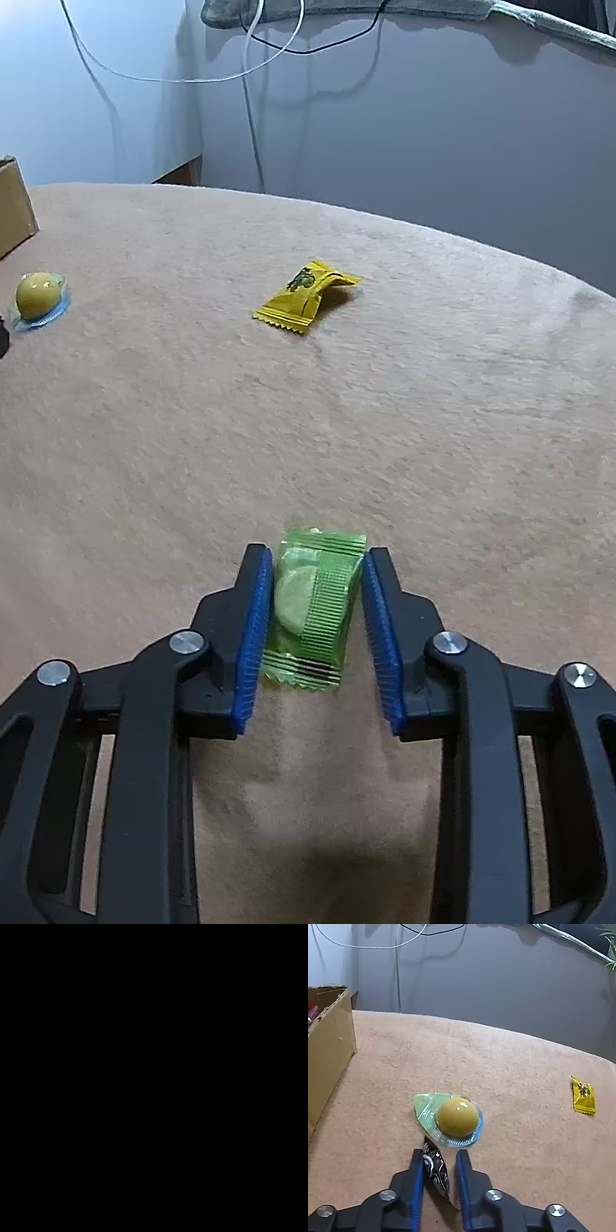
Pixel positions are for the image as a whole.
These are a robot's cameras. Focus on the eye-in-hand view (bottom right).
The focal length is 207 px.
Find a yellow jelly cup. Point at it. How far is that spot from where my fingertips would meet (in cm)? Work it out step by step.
Where the fingertips would meet: pixel (440, 1157), depth ≈ 13.1 cm
Yellow jelly cup: pixel (456, 1120), depth ≈ 12.9 cm
Forward = object depth - fingertip depth = 12.9 - 13.1 = -0.2 cm
Right of the fingertips ≈ 1.0 cm
Down from the fingertips ≈ -2.4 cm
Distance = sqrt(forward^2 + right^2 + down^2) = sqrt((-0.2)^2 + 1.0^2 + (-2.4)^2) = 2.6 cm
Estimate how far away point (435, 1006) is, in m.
0.60
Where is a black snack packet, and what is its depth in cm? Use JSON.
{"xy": [436, 1174], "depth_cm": 10.8}
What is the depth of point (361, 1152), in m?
0.12
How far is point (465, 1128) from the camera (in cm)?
13.0
